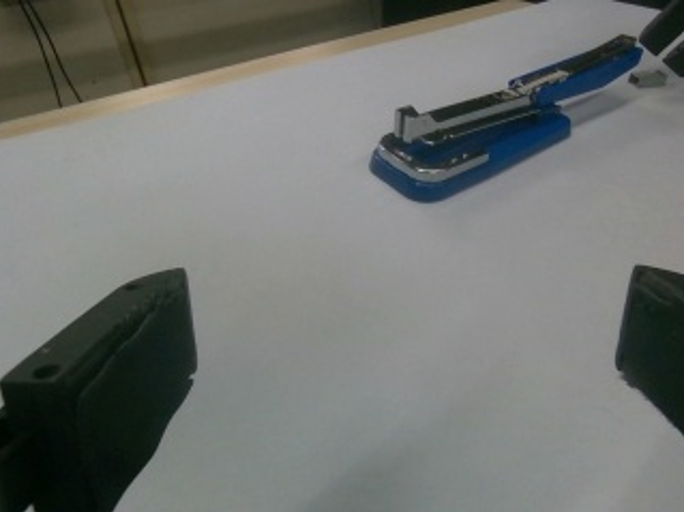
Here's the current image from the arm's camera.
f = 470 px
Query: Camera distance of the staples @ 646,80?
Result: Approx. 35 centimetres
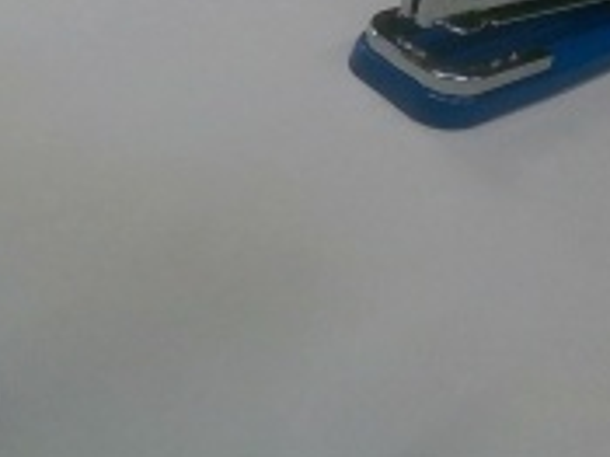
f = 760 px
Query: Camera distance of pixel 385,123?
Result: Approx. 25 centimetres
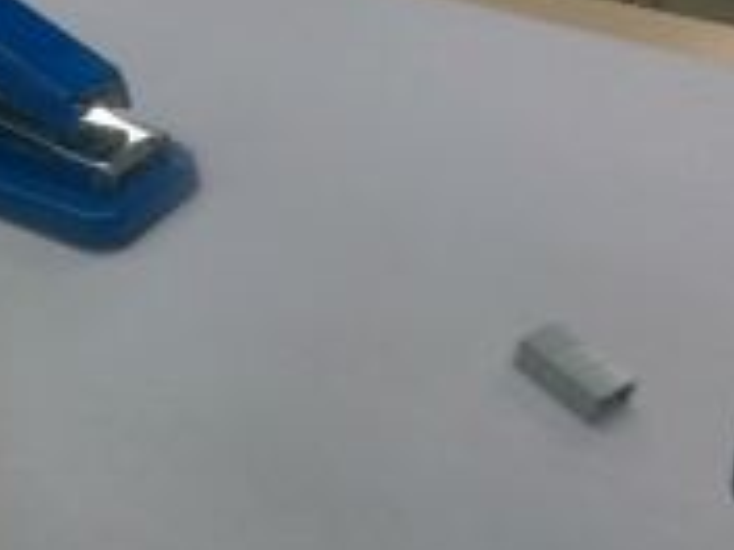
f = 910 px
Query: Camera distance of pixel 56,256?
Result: Approx. 23 centimetres
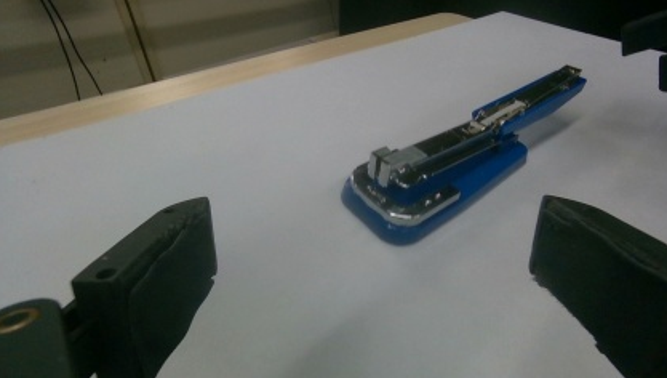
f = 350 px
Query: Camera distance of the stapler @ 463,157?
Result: Approx. 21 centimetres
